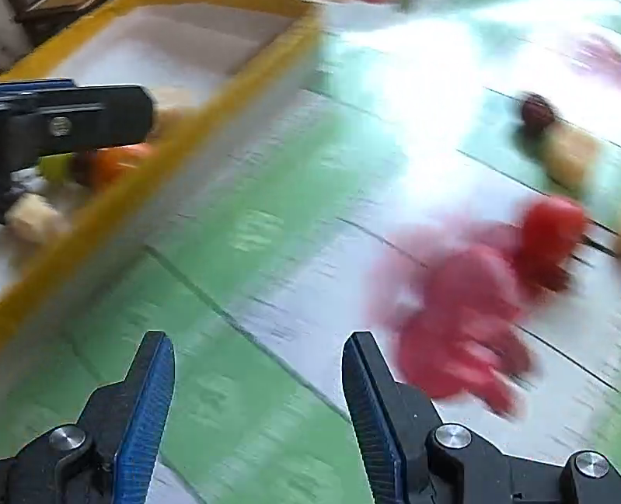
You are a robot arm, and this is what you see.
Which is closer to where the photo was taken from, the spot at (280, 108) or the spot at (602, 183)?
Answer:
spot at (602, 183)
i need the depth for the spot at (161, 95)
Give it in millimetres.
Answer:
263
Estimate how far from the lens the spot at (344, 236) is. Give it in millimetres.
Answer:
210
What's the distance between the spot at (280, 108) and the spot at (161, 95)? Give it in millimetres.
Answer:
72
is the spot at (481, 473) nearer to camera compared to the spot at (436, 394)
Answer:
yes
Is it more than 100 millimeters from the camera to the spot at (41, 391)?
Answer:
yes
